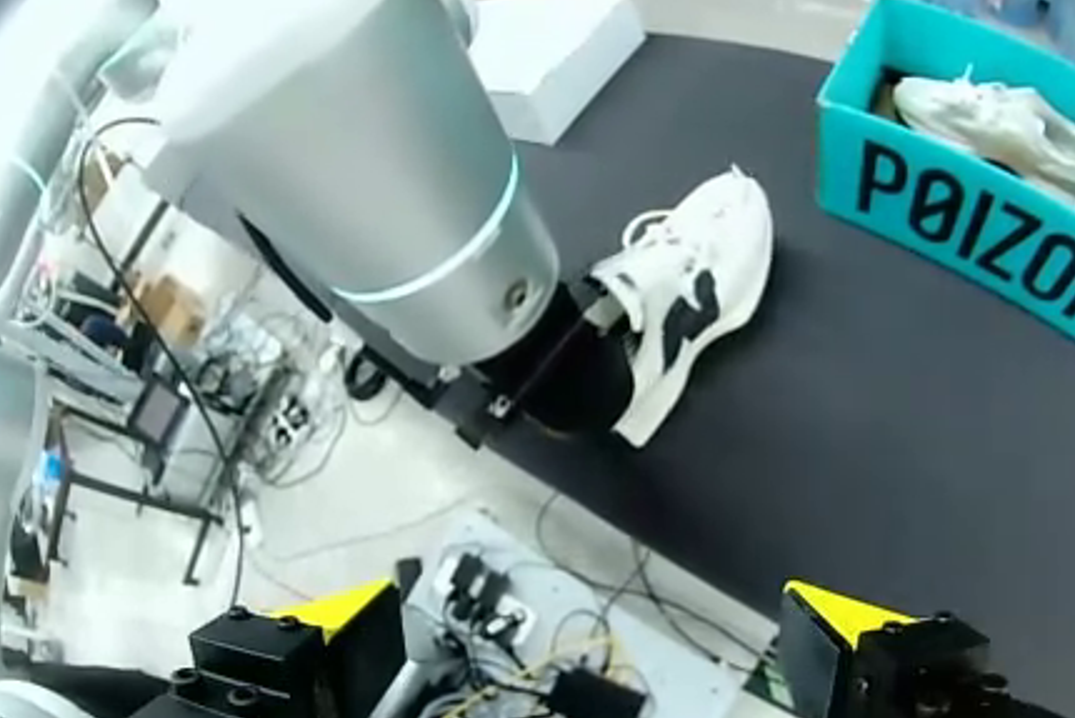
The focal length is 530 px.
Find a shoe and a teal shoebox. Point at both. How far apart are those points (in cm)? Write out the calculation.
Shoe: at (686, 278), depth ≈ 44.4 cm
Teal shoebox: at (908, 188), depth ≈ 41.2 cm
Gap across the image ≈ 24.2 cm
Depth gap = 44.4 - 41.2 = 3.2 cm
Distance = √(gap across the image² + depth gap²) = √(24.2² + 3.2²) = 24.4 cm
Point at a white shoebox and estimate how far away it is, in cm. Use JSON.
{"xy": [548, 51], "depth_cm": 64.0}
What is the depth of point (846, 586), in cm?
40.7
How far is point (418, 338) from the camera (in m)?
0.225
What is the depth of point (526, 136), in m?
0.712
